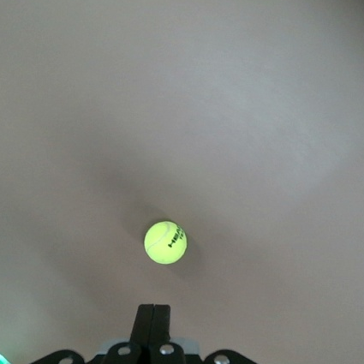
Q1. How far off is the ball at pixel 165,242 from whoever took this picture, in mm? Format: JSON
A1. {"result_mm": 519}

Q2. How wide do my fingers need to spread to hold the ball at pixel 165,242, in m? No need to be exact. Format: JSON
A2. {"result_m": 0.07}

